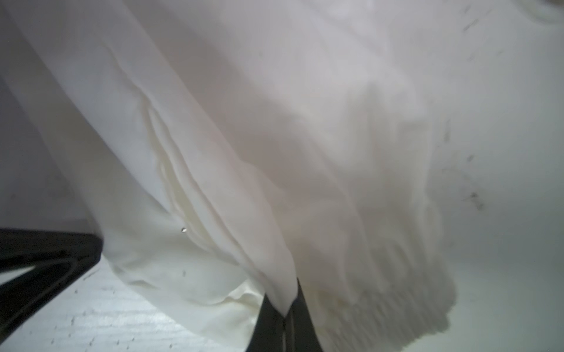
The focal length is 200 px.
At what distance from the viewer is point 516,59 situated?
0.225 meters

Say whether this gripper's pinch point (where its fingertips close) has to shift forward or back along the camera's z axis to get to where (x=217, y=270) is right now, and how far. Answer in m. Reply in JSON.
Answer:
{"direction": "forward", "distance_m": 0.046}

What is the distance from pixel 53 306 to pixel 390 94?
293 millimetres

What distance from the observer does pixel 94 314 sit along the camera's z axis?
0.131 metres

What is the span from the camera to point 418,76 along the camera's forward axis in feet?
0.645

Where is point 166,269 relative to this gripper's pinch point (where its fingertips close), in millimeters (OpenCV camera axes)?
(-81, 11, 42)

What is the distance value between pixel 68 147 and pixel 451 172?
31.7 centimetres

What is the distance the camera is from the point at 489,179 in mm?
202

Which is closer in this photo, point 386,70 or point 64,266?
point 64,266

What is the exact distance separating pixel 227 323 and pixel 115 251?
9.0 centimetres

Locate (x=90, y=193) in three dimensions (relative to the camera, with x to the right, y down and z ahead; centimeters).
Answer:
(-13.0, 1.3, 13.4)

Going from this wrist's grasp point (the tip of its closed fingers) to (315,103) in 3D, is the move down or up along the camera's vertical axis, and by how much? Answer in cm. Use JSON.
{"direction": "up", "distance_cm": 10.7}

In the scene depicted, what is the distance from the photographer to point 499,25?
8.87 inches

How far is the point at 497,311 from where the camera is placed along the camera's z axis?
0.622 ft

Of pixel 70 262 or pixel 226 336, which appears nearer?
pixel 70 262

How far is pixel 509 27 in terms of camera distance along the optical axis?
0.749ft

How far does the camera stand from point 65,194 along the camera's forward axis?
5.17 inches

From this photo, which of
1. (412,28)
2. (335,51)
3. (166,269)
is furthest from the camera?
(412,28)

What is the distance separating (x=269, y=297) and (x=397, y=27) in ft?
0.817

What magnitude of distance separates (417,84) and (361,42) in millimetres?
69

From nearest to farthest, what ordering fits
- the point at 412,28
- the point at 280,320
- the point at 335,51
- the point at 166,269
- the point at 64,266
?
the point at 280,320, the point at 64,266, the point at 166,269, the point at 335,51, the point at 412,28

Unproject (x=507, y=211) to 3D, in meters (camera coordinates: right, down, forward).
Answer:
(0.232, 0.036, 0.203)

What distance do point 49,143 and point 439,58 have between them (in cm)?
33.8

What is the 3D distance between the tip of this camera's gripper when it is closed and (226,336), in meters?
0.085

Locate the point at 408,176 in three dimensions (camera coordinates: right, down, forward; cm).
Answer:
(11.5, 0.2, 18.1)

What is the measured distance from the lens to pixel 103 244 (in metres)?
0.132

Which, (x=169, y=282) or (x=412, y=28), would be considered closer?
(x=169, y=282)
